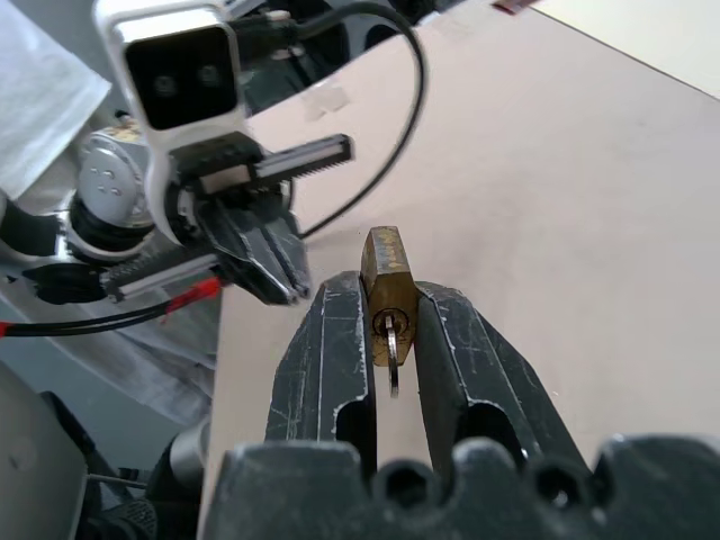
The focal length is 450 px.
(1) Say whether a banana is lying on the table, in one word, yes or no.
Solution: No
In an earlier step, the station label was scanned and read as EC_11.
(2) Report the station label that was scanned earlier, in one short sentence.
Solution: The station label was EC_11.
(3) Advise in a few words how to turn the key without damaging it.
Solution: Turn it gently, without bending.
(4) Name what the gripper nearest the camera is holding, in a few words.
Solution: A brass-coloured padlock
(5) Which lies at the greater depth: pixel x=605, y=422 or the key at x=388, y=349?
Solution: Pixel x=605, y=422
